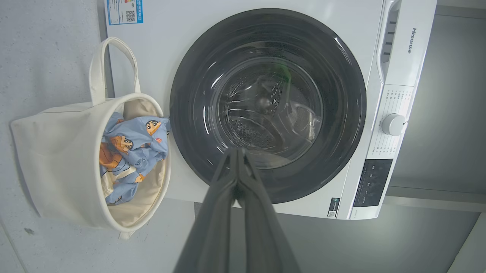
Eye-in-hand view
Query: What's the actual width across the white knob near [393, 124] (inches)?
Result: 2.4 in wide.
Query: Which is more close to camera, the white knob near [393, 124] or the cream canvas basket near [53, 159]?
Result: The cream canvas basket is closer.
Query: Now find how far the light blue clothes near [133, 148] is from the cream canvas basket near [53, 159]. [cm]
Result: Roughly 14.6 cm in a straight line.
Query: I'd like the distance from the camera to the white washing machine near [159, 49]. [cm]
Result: The depth is 52.2 cm.
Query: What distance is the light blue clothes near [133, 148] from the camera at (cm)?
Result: Its depth is about 42.4 cm.
